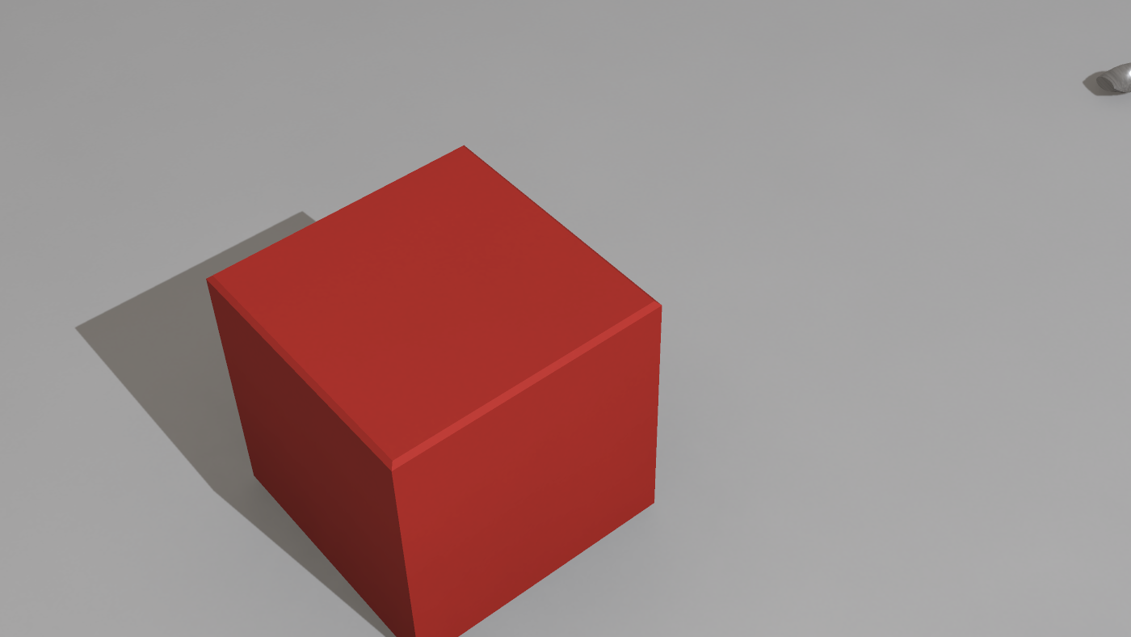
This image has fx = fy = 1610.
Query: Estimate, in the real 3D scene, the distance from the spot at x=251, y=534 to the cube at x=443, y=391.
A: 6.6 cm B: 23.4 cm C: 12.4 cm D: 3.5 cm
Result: A
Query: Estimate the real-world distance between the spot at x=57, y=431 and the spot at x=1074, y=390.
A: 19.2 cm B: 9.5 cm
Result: A
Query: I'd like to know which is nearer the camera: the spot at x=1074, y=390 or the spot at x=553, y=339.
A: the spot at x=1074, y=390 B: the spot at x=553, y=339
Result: B
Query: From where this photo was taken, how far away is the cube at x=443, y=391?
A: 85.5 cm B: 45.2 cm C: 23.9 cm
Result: C
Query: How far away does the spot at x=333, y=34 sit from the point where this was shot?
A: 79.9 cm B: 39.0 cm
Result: B
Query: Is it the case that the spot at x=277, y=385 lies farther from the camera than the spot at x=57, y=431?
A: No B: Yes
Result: A
